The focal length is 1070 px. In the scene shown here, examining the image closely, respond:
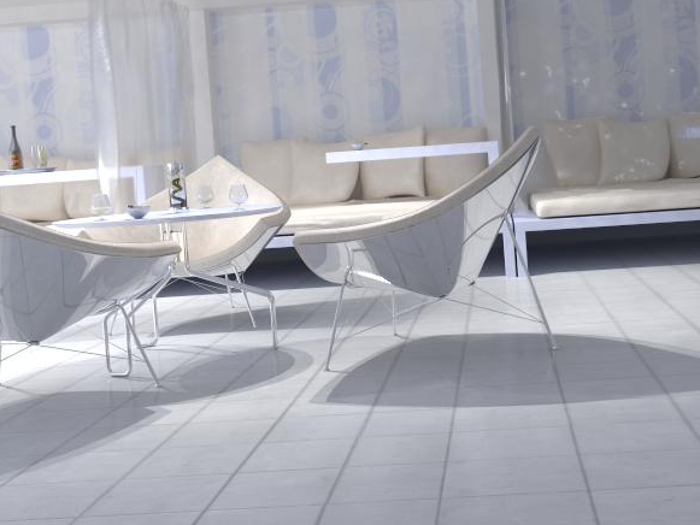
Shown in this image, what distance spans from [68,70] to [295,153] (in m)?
1.95

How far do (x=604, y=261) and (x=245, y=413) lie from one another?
3.59 meters

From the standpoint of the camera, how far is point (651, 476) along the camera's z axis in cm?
215

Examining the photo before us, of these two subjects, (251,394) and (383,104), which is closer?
(251,394)

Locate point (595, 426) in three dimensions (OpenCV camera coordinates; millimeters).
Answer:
(591, 395, 2561)

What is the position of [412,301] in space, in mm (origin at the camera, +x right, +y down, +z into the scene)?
(298, 184, 5078)

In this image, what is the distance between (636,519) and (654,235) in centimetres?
593

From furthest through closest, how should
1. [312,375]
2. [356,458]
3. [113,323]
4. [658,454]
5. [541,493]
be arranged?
[113,323], [312,375], [356,458], [658,454], [541,493]

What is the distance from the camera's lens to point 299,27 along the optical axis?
313 inches

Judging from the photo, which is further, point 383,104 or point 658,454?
point 383,104

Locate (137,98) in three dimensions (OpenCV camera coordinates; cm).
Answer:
(-128, -100, 656)

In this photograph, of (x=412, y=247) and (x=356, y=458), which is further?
(x=412, y=247)

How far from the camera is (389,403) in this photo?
9.83 ft

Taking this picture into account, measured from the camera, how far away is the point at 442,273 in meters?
3.47

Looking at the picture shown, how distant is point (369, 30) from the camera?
7.90 metres

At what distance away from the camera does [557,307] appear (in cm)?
452

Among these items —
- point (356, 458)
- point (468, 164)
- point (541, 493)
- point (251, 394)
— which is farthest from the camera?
point (468, 164)

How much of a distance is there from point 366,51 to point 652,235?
250 centimetres

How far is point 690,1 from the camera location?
755cm

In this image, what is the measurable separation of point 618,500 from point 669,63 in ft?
20.3

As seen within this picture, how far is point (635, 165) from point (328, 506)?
5.63 metres

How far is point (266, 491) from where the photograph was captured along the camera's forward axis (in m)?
2.29

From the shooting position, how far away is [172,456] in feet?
8.67
